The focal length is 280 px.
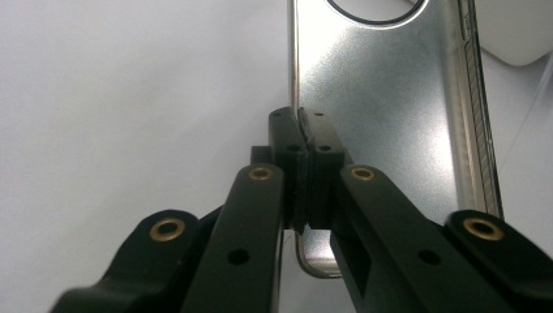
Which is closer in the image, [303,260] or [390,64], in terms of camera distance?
[303,260]

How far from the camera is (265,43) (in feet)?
0.77

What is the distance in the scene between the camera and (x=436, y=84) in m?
0.16

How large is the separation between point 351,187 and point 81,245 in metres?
0.15

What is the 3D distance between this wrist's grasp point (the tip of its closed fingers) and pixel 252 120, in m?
0.10

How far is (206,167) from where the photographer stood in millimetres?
182

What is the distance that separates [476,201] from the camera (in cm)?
14.2

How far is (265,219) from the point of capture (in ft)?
0.21

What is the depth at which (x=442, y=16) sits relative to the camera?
0.557ft

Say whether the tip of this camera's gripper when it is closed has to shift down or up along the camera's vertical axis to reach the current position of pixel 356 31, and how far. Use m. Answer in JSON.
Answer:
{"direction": "up", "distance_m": 0.070}

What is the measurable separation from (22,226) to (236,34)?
192 mm

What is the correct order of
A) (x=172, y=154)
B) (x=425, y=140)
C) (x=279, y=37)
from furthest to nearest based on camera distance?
1. (x=279, y=37)
2. (x=172, y=154)
3. (x=425, y=140)

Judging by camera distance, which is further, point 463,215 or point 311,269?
point 311,269

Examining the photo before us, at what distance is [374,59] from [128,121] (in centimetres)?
16.0

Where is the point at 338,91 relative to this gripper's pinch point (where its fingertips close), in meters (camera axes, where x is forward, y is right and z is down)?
(0.050, 0.030, -0.032)

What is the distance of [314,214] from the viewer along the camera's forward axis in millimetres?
90

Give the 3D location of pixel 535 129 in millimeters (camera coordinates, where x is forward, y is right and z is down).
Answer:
(242, 223, -23)

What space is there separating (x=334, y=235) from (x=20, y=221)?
0.557 feet

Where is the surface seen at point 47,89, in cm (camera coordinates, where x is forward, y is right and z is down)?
(18.6, -15.2, -4.5)

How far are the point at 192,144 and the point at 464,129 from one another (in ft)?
0.53

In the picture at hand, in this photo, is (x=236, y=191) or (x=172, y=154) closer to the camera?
(x=236, y=191)

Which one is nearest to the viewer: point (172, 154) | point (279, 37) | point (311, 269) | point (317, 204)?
point (317, 204)

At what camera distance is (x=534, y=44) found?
245mm

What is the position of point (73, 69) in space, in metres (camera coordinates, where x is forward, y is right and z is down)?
(0.196, -0.141, -0.061)

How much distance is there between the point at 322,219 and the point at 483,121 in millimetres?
119

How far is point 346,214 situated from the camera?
0.249 ft

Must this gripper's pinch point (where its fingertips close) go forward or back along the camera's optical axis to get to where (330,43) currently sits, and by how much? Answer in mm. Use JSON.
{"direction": "forward", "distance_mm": 58}
